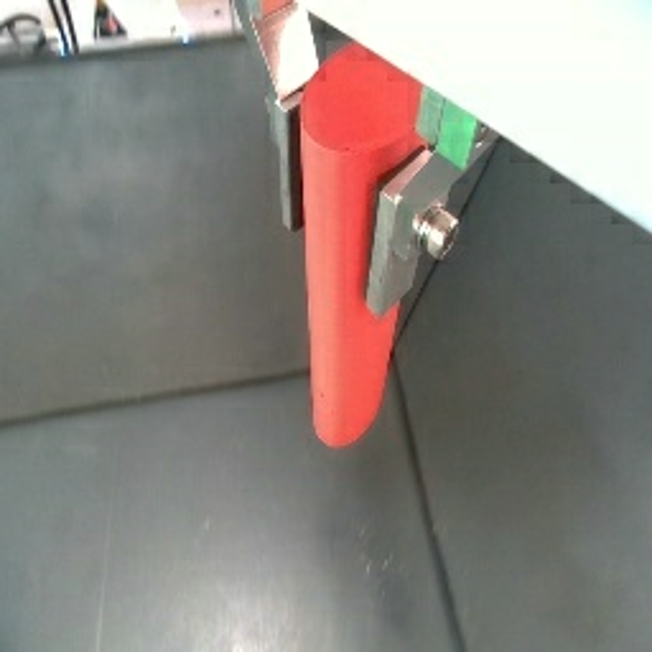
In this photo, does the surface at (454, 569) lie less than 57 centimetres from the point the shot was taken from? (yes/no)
yes

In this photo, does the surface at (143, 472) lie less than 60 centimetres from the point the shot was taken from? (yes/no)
yes

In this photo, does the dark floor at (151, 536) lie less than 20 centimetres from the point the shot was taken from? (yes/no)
no

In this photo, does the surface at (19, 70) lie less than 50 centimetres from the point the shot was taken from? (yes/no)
yes

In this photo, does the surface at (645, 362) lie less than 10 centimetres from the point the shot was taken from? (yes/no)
no

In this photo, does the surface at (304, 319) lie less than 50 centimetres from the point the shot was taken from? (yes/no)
yes

